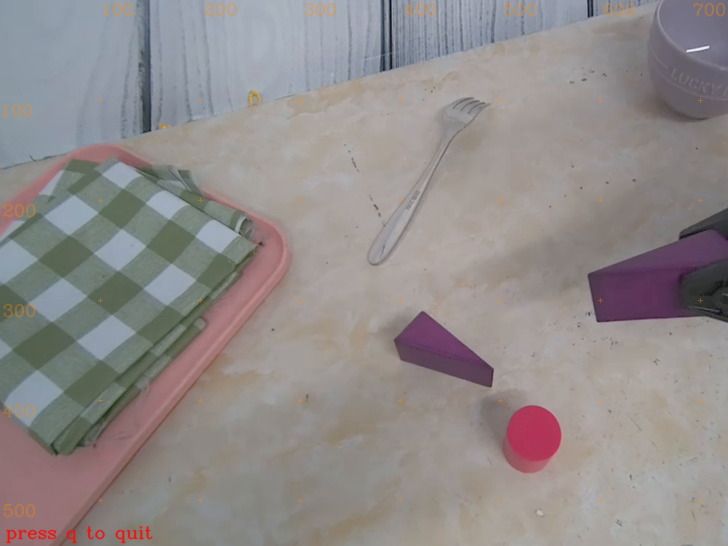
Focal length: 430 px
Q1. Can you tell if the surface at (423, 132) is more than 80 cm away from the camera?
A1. No.

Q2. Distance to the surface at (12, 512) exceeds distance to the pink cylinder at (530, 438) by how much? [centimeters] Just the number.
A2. 6.9

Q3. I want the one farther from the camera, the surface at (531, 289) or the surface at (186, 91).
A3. surface at (186, 91)

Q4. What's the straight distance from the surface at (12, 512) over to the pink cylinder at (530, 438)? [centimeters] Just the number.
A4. 29.2

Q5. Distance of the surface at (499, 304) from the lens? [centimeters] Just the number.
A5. 29.4

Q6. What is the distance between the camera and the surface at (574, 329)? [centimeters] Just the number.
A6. 27.2

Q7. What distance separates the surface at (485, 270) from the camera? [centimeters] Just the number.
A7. 31.1

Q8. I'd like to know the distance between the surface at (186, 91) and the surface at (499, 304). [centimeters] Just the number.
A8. 33.5

